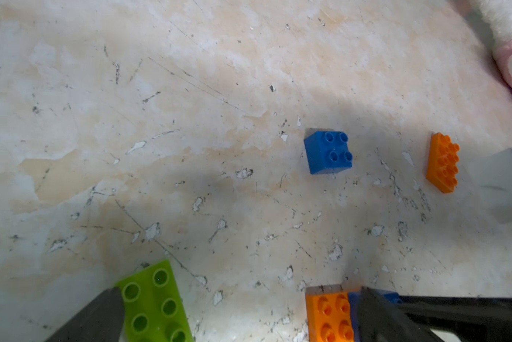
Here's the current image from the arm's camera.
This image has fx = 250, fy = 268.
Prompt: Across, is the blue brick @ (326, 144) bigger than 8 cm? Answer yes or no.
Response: No

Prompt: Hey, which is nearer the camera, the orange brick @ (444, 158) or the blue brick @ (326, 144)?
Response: The blue brick is nearer the lens.

